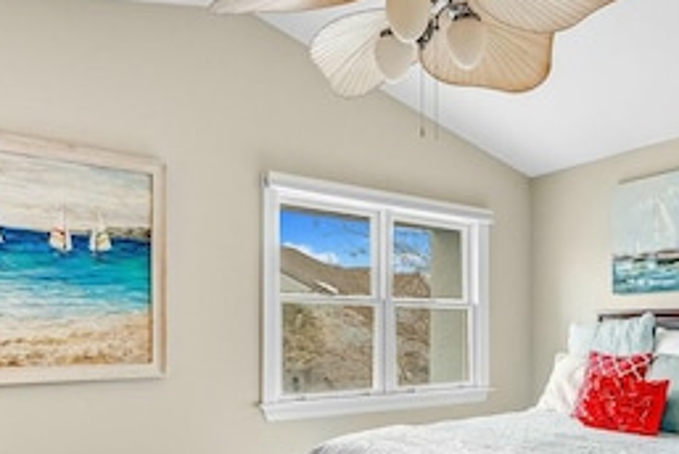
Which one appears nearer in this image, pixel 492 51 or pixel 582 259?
pixel 492 51

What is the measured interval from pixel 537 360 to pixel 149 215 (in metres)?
2.62

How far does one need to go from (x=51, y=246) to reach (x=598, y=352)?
257 cm

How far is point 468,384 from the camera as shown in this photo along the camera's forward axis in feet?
13.0

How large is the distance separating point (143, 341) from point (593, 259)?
8.63 ft

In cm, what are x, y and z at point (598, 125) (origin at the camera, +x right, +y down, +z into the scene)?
(147, -55, 363)

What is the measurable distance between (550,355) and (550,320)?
23 cm

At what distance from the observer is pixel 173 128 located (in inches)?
125

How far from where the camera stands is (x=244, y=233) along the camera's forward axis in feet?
10.7

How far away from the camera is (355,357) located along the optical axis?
142 inches

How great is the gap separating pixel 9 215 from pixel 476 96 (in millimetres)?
2337

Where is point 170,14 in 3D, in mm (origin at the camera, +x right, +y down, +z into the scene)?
(-714, -905, 3253)

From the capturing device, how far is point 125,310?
2931 millimetres

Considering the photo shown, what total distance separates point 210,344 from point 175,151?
0.89m

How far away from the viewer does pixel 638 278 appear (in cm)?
358

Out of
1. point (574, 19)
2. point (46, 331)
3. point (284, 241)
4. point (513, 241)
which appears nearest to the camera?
point (574, 19)

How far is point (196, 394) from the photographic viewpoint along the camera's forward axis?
3052 mm

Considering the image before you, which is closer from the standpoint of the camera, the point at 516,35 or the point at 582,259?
the point at 516,35

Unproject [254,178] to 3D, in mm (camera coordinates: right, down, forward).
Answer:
(-378, -203, 3347)

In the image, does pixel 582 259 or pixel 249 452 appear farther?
pixel 582 259

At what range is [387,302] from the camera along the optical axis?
3.74 metres

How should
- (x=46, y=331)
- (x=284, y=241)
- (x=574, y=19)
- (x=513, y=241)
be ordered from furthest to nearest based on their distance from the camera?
(x=513, y=241) > (x=284, y=241) > (x=46, y=331) > (x=574, y=19)

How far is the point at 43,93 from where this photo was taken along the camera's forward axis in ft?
9.62
